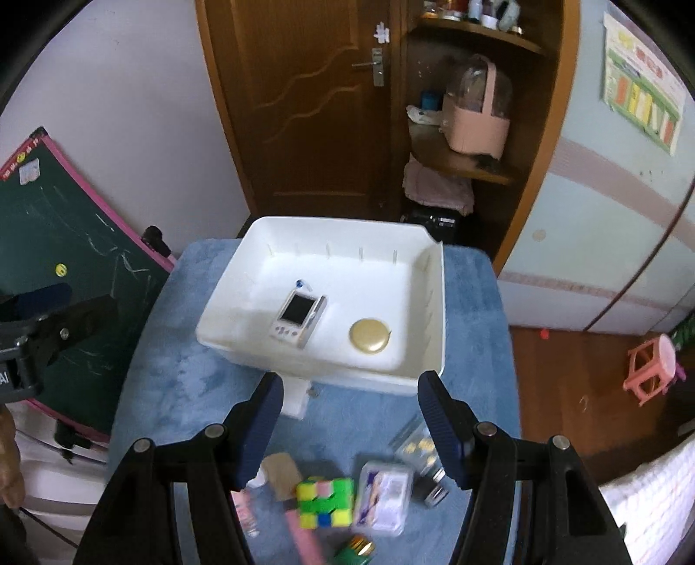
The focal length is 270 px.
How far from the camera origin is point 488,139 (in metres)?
0.60

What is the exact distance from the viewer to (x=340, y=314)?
421 mm

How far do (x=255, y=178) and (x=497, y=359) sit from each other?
1514 mm

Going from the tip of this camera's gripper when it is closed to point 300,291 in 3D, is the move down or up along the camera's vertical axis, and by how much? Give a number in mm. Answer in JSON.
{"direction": "up", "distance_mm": 60}

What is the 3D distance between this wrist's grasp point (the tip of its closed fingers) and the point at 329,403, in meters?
0.24

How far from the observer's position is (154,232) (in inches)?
21.93

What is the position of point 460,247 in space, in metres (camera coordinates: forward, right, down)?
(0.491, 0.216, -0.117)

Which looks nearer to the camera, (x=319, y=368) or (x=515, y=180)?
(x=319, y=368)

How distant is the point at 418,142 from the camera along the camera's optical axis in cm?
71.6

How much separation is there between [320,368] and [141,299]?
0.57 metres

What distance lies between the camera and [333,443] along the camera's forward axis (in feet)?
1.03

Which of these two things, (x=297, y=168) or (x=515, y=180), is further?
(x=297, y=168)

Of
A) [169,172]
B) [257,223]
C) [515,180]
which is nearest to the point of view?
[257,223]

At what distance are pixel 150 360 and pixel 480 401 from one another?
55.2 cm

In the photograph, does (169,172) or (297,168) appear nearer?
(169,172)

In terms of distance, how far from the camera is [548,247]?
705 mm

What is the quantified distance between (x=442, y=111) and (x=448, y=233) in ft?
1.67

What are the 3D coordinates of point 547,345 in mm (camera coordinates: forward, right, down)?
(1054, 966, 190)

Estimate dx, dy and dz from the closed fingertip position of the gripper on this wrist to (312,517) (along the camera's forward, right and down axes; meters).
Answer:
(0.091, -0.042, 0.189)

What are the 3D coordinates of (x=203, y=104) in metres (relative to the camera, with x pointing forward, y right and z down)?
(0.850, -0.698, -0.959)

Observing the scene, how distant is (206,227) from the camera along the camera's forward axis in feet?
3.80

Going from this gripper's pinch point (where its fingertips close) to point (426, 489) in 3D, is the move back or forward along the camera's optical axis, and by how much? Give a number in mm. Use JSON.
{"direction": "forward", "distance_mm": 104}

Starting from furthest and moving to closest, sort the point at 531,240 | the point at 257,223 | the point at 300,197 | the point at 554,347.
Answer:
the point at 300,197, the point at 554,347, the point at 531,240, the point at 257,223

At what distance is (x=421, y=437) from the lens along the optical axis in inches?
11.33

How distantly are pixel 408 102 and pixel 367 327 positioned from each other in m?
1.07

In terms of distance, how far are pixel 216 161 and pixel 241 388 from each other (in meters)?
1.25

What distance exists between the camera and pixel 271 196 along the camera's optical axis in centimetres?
146.3
